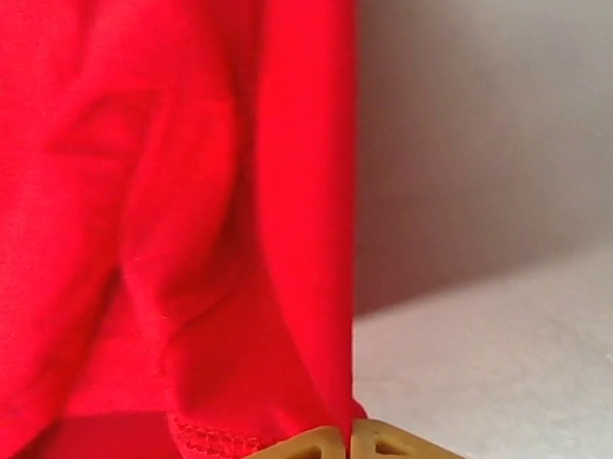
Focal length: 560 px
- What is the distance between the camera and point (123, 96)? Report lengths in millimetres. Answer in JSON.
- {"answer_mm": 202}
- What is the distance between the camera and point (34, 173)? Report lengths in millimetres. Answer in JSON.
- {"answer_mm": 223}
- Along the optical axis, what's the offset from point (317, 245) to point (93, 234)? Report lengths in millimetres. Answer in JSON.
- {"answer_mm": 54}
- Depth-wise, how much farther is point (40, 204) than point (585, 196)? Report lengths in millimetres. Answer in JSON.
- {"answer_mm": 86}
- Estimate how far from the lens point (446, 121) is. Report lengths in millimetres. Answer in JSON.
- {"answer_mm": 158}
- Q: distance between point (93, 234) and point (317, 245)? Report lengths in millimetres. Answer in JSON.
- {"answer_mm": 99}
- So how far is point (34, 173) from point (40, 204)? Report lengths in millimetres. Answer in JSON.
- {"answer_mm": 13}
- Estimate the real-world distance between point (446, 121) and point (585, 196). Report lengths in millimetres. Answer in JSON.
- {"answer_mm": 44}
